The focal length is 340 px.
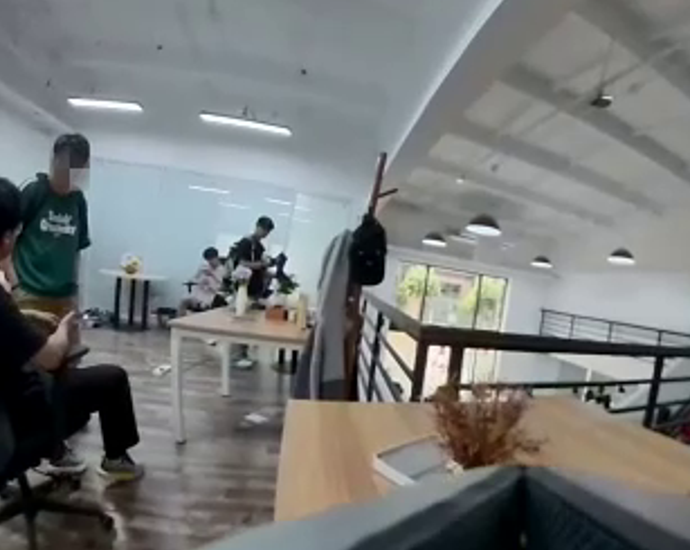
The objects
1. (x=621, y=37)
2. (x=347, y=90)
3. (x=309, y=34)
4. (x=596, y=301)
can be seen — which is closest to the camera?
(x=621, y=37)

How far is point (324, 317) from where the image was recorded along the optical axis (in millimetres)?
1429

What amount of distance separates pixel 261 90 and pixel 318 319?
445.4 cm

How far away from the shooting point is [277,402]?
9.603ft

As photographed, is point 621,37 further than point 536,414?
Yes

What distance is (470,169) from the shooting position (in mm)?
5267

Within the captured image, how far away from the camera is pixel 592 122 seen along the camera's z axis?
3011 mm

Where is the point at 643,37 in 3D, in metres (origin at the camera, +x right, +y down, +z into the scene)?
(2.110, -2.080, 1.691)

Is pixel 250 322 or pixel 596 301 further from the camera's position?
pixel 596 301

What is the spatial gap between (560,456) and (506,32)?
1455mm

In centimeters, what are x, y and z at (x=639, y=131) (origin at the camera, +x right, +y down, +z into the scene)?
(337.1, -195.0, 291.3)

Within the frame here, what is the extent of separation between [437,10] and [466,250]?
178.08 inches

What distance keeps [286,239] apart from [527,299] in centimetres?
446.5

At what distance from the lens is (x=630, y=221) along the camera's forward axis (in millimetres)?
4716

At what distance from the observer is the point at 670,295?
151.70 inches

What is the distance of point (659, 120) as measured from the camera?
2.533 meters

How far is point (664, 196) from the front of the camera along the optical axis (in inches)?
154.46

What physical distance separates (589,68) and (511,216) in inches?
154.37

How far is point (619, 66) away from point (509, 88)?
1.272 meters

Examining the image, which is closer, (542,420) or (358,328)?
(542,420)

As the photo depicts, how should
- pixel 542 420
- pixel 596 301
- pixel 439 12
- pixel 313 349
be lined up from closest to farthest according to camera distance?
pixel 542 420 < pixel 313 349 < pixel 439 12 < pixel 596 301

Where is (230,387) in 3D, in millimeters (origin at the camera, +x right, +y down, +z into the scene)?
(-1058, 959, 3158)

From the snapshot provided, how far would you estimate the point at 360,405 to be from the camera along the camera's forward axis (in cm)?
110.5
